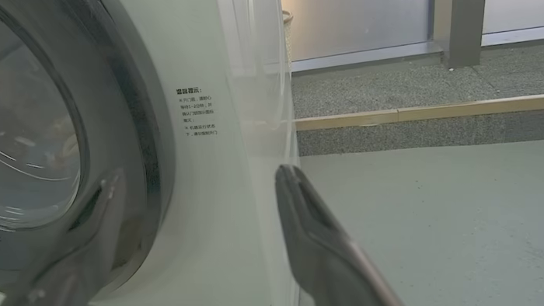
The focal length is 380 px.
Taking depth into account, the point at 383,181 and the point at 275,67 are 56 cm apart.
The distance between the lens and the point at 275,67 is 54 cm.
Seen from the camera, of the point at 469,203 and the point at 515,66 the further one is the point at 515,66.
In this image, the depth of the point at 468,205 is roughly 90 cm.
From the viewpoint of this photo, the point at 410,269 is 77 cm away.
